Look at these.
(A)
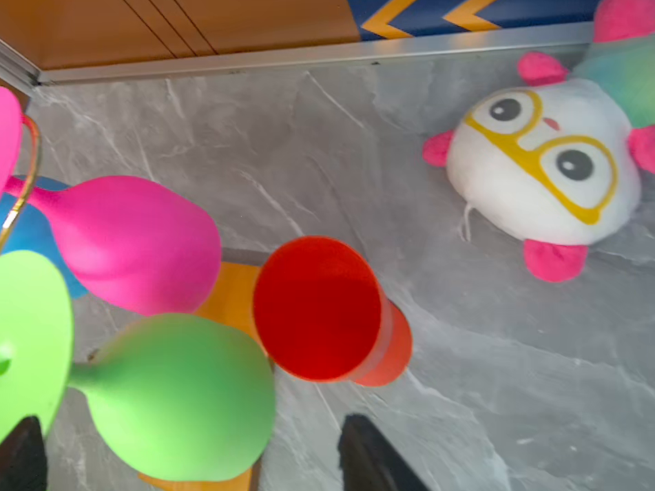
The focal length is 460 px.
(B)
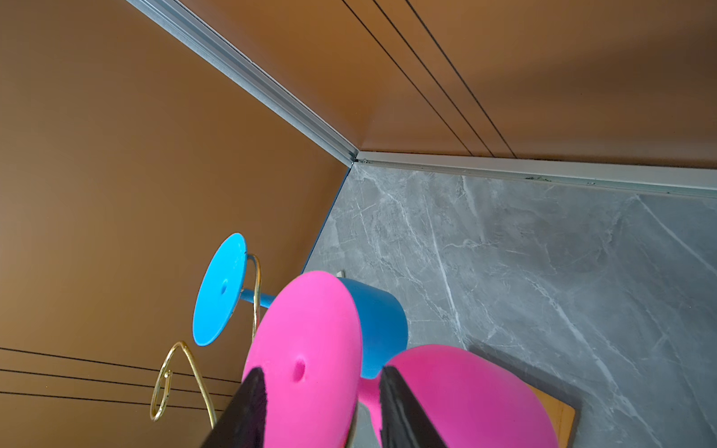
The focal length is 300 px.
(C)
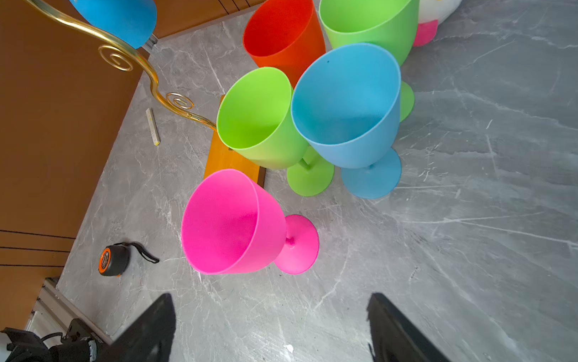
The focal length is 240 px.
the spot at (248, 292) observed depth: 352 millimetres
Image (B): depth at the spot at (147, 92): 511 millimetres
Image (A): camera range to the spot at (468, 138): 407 millimetres
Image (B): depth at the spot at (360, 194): 693 millimetres
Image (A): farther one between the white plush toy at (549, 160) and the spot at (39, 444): the white plush toy at (549, 160)
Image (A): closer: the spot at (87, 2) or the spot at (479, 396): the spot at (479, 396)
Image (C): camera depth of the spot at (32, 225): 568 millimetres
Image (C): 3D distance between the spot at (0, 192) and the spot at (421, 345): 836 millimetres
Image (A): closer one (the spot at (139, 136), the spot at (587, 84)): the spot at (587, 84)
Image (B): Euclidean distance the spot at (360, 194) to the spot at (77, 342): 629 millimetres
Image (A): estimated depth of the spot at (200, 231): 296 millimetres
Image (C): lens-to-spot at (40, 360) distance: 355 millimetres
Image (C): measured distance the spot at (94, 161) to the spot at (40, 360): 482 millimetres
